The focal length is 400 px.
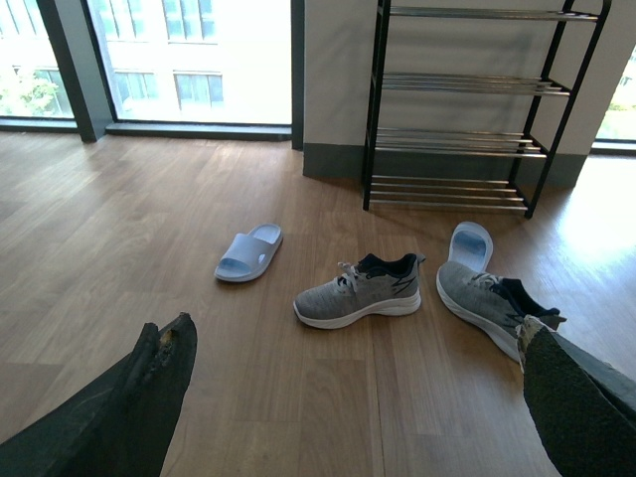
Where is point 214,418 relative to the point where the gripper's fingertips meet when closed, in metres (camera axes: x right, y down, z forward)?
(-0.169, 0.252, 0.510)

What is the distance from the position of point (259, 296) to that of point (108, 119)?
142.5 centimetres

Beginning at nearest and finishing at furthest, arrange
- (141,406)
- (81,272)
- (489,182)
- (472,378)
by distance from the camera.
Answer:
1. (141,406)
2. (472,378)
3. (81,272)
4. (489,182)

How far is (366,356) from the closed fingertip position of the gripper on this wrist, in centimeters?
64.5

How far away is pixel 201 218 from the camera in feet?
3.687

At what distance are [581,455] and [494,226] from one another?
1.142 m

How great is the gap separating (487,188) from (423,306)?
707mm

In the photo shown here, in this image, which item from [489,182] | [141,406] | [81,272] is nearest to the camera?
[141,406]

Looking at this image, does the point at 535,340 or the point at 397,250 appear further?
the point at 397,250

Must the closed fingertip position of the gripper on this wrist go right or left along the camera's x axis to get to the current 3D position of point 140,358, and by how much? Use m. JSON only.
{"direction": "left", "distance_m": 0.044}

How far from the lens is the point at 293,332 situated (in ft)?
2.481

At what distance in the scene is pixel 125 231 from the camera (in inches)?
41.59

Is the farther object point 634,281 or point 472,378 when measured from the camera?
point 634,281

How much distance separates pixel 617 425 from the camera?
69 millimetres

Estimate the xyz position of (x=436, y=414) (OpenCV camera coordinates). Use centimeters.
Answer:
(18.8, 27.2, 62.2)

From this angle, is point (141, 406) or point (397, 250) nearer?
point (141, 406)

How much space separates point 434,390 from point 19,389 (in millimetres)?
680

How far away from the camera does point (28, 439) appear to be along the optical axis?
0.060m

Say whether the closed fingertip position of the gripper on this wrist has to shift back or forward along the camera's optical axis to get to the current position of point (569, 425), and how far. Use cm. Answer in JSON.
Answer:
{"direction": "back", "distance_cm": 2.2}

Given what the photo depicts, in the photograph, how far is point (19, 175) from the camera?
54.46 inches

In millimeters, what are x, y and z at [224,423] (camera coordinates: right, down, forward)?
(-143, 278, 604)

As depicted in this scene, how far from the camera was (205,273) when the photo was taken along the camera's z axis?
0.897 meters

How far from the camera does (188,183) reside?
133.1 centimetres

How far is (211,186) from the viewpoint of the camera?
1.307m

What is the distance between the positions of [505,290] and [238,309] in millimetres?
518

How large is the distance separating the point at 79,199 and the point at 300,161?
0.752 metres

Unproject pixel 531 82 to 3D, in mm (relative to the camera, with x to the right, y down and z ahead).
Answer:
(629, -469, 1158)
